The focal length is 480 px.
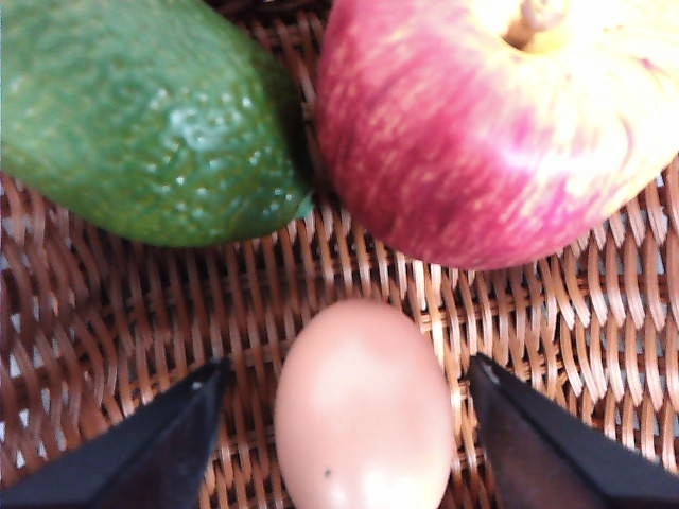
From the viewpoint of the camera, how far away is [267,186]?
0.100 m

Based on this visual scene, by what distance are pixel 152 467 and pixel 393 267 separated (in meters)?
0.082

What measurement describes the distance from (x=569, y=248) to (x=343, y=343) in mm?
75

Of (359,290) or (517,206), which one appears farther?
(359,290)

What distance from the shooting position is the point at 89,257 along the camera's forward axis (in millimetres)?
129

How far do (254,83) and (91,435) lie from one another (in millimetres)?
98

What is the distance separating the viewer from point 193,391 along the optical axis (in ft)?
0.340

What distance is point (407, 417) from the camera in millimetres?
104

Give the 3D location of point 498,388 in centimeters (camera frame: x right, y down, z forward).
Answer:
(3.1, 2.9, 10.5)

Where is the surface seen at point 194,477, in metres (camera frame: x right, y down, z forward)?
(-0.034, 0.048, 0.103)

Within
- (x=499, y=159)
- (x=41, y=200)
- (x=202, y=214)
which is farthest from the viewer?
(x=41, y=200)

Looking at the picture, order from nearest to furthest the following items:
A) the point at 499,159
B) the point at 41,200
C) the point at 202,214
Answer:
the point at 499,159 < the point at 202,214 < the point at 41,200

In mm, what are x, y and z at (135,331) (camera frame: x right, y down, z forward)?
(-60, 22, 134)

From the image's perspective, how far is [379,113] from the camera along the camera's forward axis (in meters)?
0.076

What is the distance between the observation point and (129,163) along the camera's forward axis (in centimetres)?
8.5

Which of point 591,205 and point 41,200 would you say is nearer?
point 591,205

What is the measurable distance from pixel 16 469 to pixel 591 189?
127 mm

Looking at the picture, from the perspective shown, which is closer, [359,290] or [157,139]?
[157,139]

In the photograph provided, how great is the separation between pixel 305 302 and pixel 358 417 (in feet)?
0.149

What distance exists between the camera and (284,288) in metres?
0.140

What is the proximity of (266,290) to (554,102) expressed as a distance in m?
0.094

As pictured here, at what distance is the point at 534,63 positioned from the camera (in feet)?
0.232

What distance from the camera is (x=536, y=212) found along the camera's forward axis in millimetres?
77
